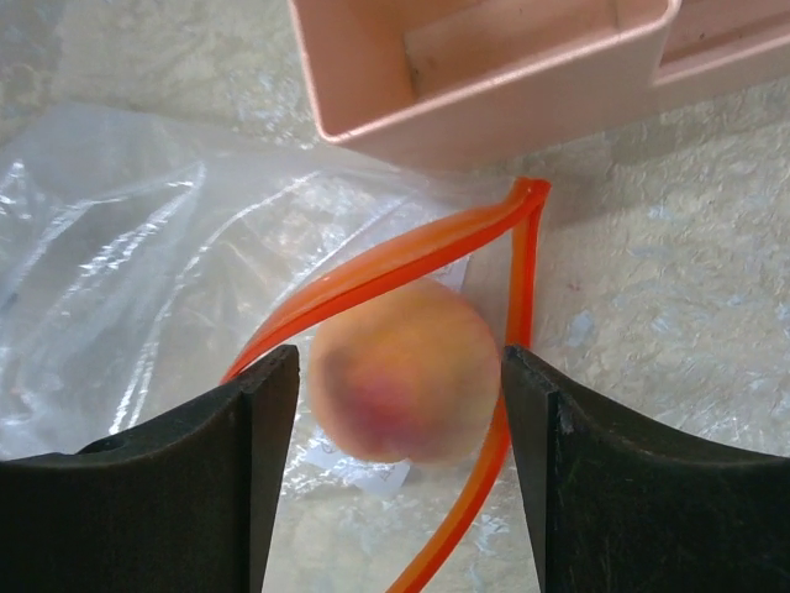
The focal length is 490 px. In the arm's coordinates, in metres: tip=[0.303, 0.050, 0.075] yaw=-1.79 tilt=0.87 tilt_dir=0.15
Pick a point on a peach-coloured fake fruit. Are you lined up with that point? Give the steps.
Peach-coloured fake fruit: pixel (405, 371)
Where the gripper would land if lowered straight down: (415, 347)
Error right in the image ≈ -0.002 m
Error up in the image ≈ -0.008 m
Image right, in the arm's axes = (cos(yaw), sin(yaw)) = (cos(-1.79), sin(-1.79)) = (-0.217, -0.976)
Image up, in the arm's axes = (-sin(yaw), cos(yaw)) = (0.976, -0.217)
Move = error right × image right + error up × image up = -0.002 × (-0.217, -0.976) + (-0.008) × (0.976, -0.217) = (-0.007, 0.004) m
New position = tip + move = (0.303, 0.050) + (-0.007, 0.004) = (0.296, 0.054) m
Distance to move = √((-0.007)² + 0.004²) = 0.008 m
Lined up (within 0.02 m)? 0.008 < 0.02, so yes
